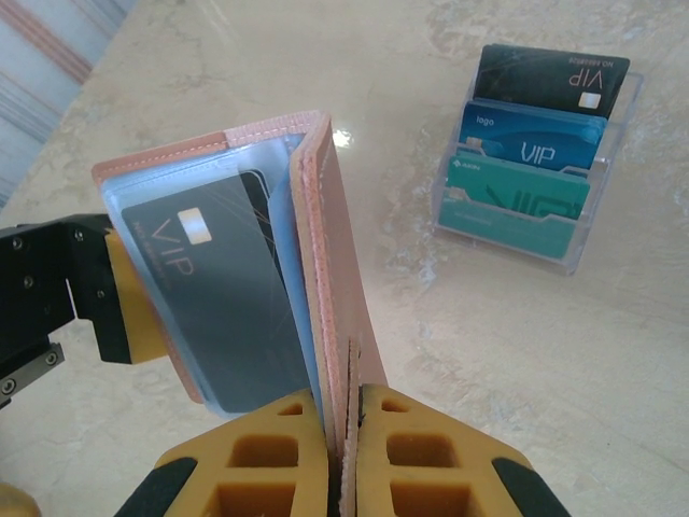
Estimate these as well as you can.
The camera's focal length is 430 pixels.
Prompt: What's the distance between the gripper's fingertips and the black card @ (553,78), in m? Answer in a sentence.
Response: The gap from the gripper tips to the black card @ (553,78) is around 0.273 meters.

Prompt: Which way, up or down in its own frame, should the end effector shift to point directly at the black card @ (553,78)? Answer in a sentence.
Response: To aim directly at the black card @ (553,78), the end effector must shift, in its own frame, up.

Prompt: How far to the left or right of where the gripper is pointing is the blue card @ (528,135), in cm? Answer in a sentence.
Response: Measured sideways from the fingers, the position of the blue card @ (528,135) is 12.1 centimeters to the right.

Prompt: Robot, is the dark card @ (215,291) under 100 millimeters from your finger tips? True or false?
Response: true

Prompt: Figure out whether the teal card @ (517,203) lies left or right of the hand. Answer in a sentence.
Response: With the gripper as reference, the teal card @ (517,203) sits to the right.

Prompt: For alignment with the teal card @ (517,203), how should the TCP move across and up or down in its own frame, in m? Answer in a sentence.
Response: The in-plane displacement from the gripper axis to the teal card @ (517,203) amounts to 0.116 meters to the right and 0.025 meters down.

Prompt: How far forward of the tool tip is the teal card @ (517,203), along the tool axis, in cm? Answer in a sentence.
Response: The gripper's remaining advance to be level with the teal card @ (517,203) is 20.7 centimeters.

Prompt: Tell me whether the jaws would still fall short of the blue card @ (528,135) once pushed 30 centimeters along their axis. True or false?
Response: false

